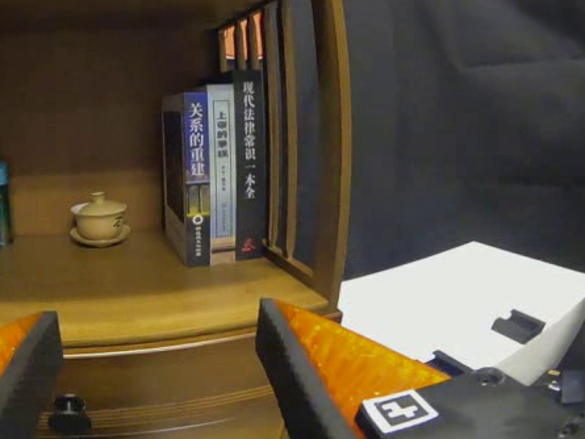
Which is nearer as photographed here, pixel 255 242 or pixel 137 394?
pixel 137 394

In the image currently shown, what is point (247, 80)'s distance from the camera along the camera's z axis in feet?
1.696

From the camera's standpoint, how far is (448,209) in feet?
4.505

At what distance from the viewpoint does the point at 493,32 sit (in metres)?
1.142

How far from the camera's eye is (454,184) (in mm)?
1347

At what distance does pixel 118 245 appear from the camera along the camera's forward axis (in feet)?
1.974

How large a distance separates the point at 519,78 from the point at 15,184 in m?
1.325

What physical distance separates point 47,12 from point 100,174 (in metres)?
0.310

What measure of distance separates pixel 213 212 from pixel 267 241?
9.1 cm

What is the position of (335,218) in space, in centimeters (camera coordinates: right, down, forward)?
(4.3, 0.0, 42.0)

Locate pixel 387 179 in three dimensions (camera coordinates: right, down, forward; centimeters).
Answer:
(32.8, -14.2, 145.3)

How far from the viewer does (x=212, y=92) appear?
49.6 centimetres

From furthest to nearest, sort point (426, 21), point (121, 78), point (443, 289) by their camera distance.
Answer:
point (426, 21) → point (443, 289) → point (121, 78)

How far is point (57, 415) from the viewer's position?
300mm

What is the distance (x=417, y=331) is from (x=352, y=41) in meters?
1.083

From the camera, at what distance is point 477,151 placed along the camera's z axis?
1266 mm

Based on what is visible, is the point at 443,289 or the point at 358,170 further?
the point at 358,170

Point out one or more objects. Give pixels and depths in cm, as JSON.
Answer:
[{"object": "countertop", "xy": [115, 295], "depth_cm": 44.2}, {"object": "drawer knob", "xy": [70, 413], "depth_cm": 30.4}]
